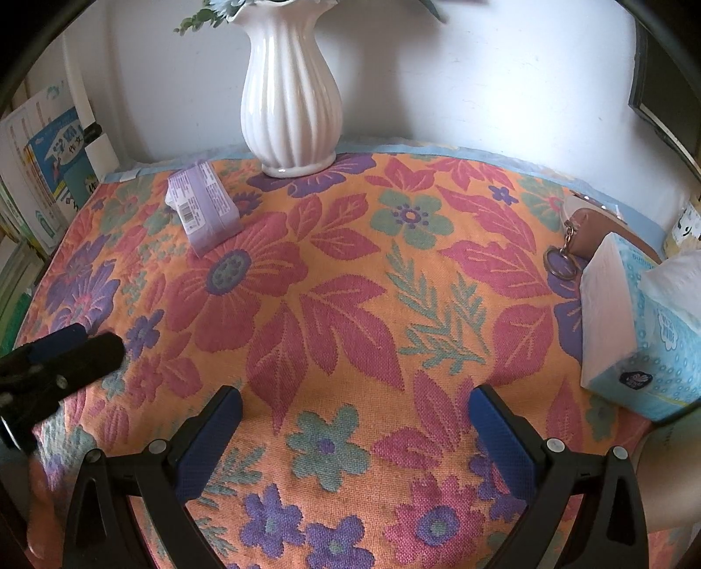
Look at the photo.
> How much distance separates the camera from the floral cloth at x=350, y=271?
Close to 15.1cm.
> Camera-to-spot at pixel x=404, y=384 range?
Maybe 11.4cm.
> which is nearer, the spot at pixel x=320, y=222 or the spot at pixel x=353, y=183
The spot at pixel x=320, y=222 is nearer the lens.
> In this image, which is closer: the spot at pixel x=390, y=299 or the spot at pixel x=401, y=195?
The spot at pixel x=390, y=299 is nearer the lens.
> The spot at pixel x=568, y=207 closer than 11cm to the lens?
No
